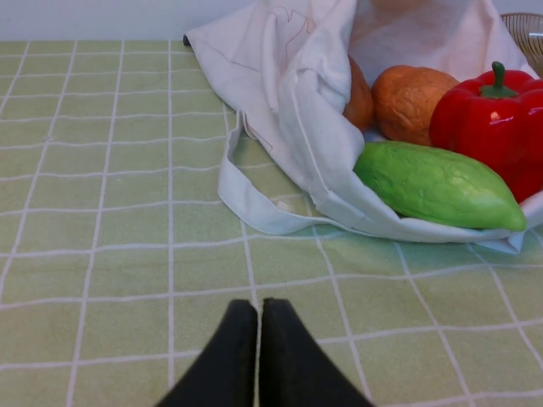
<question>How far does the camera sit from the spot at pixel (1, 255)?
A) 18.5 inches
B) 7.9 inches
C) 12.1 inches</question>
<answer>C</answer>
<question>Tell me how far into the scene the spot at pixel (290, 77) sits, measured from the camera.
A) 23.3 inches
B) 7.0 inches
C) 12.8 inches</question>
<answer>C</answer>
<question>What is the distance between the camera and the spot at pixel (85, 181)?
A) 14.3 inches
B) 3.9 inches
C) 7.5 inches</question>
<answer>A</answer>
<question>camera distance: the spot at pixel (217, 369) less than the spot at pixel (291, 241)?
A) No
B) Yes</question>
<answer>B</answer>
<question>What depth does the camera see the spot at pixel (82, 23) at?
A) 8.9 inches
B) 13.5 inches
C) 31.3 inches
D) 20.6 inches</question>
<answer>D</answer>
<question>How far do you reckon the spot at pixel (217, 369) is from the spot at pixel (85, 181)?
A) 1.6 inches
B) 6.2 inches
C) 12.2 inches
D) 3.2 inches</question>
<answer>C</answer>
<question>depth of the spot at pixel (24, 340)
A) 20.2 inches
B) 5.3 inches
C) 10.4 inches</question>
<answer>C</answer>
